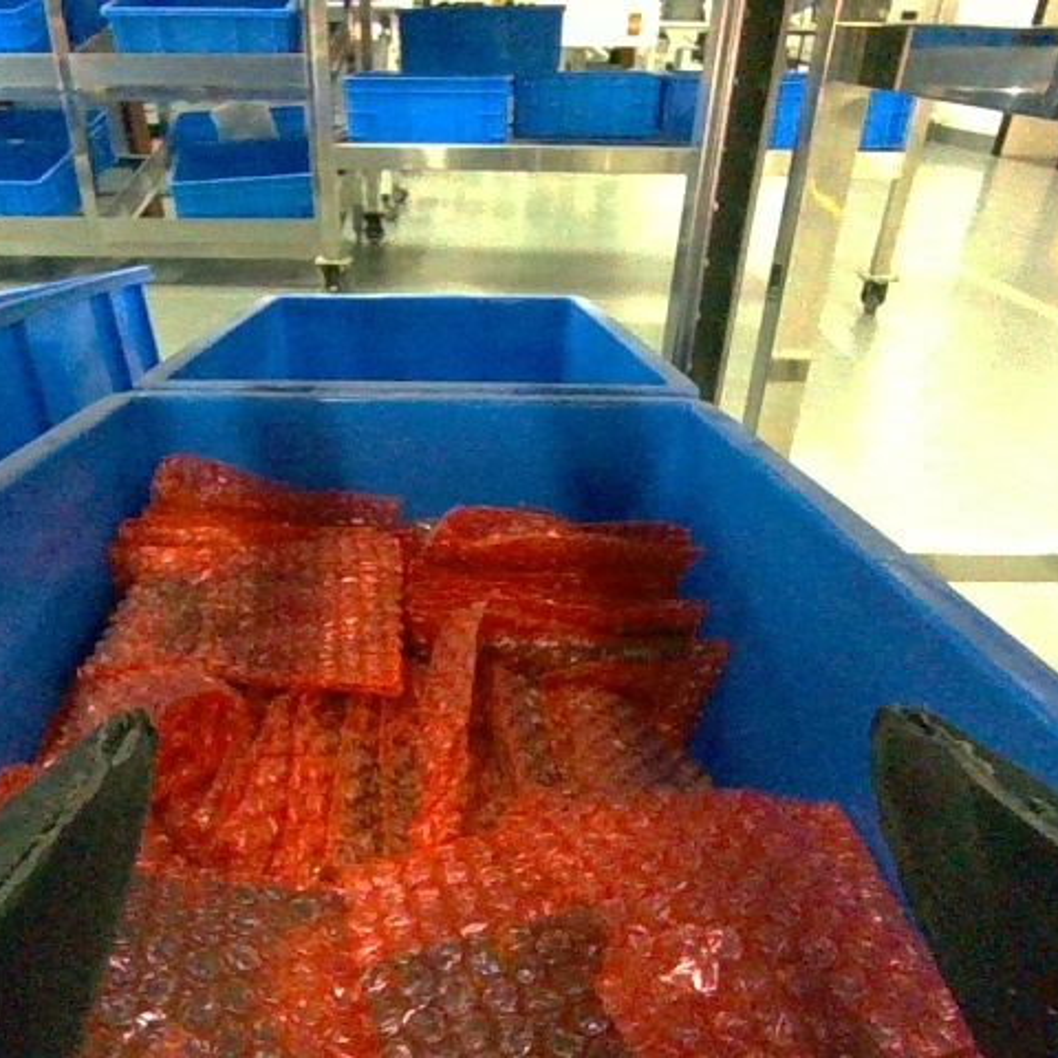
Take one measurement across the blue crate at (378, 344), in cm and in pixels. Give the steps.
True size ≈ 35.8 cm
Opposite edges: (197, 343), (647, 346)
Size in the image = √((647 - 197)² + (346 - 343)²) = 450 px
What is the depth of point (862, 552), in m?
0.30
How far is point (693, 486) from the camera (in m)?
0.49
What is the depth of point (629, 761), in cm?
36.7
